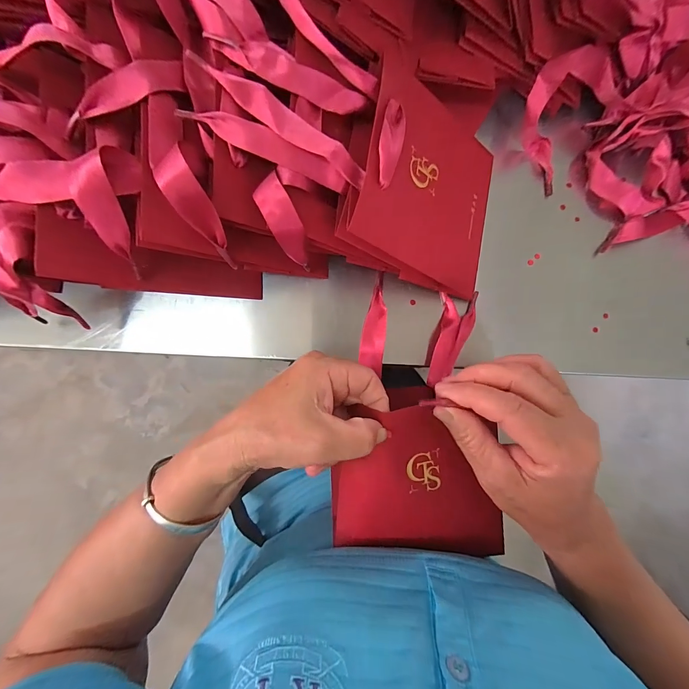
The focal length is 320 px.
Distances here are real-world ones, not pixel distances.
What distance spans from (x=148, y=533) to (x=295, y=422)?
0.12 metres

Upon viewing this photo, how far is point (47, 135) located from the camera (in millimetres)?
183

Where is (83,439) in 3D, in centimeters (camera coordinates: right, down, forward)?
(-84.9, 30.8, 104.8)

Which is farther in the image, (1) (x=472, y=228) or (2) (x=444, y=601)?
(1) (x=472, y=228)

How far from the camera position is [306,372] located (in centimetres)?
20.0

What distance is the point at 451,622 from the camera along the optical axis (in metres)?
0.19

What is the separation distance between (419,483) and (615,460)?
57.68 inches

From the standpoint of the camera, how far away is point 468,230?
27.4cm

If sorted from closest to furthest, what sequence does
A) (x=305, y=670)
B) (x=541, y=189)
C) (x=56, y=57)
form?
(x=305, y=670) < (x=56, y=57) < (x=541, y=189)

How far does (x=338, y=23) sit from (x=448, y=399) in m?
0.27

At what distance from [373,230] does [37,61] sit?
222 mm

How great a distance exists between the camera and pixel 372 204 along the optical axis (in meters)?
0.21

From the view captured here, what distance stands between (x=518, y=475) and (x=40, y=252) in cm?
30.6

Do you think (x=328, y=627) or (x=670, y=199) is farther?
(x=670, y=199)

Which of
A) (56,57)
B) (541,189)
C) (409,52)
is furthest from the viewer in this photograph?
(541,189)

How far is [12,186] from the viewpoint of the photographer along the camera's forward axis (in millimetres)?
175

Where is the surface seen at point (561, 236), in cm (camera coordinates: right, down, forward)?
(20.7, -10.3, 30.8)

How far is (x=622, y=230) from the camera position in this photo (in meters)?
0.30

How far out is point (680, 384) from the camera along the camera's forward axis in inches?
44.48

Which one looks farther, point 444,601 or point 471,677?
point 444,601

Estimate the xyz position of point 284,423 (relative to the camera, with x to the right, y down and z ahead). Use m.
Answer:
(-0.034, 0.045, 0.186)

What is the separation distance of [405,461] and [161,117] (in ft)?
0.87

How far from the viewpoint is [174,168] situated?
6.85 inches
